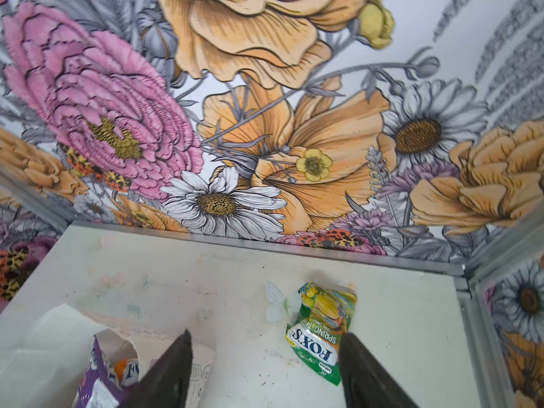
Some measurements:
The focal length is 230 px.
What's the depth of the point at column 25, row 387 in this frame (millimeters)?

258

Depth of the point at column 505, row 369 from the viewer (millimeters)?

418

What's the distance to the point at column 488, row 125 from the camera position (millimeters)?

287

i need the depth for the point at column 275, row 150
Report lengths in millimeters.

380

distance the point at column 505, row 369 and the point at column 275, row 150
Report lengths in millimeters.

561

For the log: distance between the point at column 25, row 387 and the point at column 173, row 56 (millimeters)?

428

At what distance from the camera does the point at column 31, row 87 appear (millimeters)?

389

